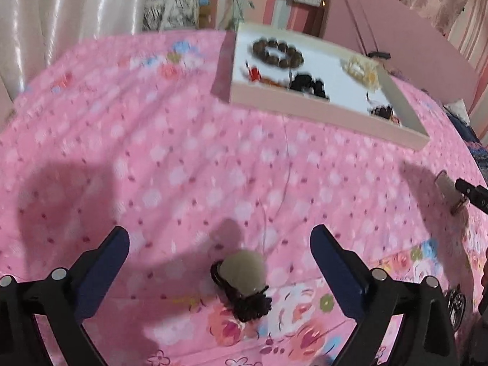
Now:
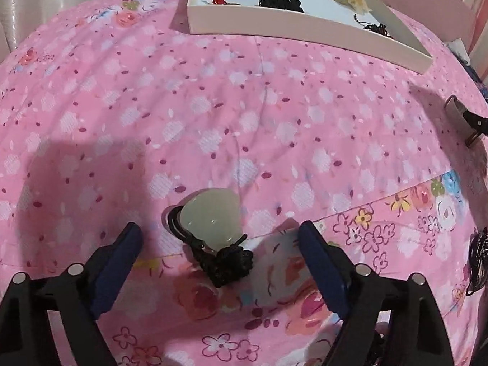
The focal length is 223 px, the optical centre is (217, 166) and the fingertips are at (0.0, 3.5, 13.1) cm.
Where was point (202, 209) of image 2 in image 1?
[237, 264]
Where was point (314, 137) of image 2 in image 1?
[322, 214]
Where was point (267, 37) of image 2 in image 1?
[292, 116]
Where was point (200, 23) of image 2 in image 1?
[239, 98]
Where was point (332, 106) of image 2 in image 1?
[339, 187]
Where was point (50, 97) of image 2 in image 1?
[97, 137]
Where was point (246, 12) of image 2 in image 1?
[280, 97]
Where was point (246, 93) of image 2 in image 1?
[274, 172]
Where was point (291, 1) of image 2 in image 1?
[316, 83]
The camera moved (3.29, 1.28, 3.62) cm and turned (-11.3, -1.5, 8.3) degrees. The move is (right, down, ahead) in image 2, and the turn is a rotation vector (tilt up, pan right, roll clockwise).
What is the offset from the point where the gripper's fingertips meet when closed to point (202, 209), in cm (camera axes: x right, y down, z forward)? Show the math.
Same point in image 1: (237, 264)
Lens distortion: small
With the camera's turn undone = (237, 264) rotated by (11.3, 1.5, -8.3) degrees = (252, 211)
Parallax in x = 252 - 202 = 50 px
Pixels from centre = 252 - 217 = 35 px
Depth = (focal length * move right - pixels from centre * move ahead) / parallax = (223 * 3.29 - 35 * 3.62) / 50 = (733.67 - 126.7) / 50 = 606.97 / 50 = 12.1 cm
Right of the camera = (x - centre x) * depth / focal length = (202 - 217) * 12.1 / 223 = -0.8 cm
Down from the camera = (y - centre y) * depth / focal length = (209 - 166) * 12.1 / 223 = 2.3 cm
From the fingertips = (right, down, depth) - fingertips = (-0.8, 2.3, 12.1) - (0.0, 3.5, 13.1) = (-0.8, -1.2, -1.0) cm
If I closed now, would that point be between the fingertips? maybe
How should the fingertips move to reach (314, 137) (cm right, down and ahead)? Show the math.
Same point in image 1: (322, 214)
Lens distortion: too large to triangulate
Estimated depth ≈ 14.2 cm
Right of the camera ≈ 6.6 cm
Down from the camera ≈ -2.0 cm
From the fingertips = (right, down, depth) - fingertips = (6.6, -2.0, 14.2) - (0.0, 3.5, 13.1) = (6.6, -5.5, 1.1) cm
If I closed now, would that point be between the fingertips? no
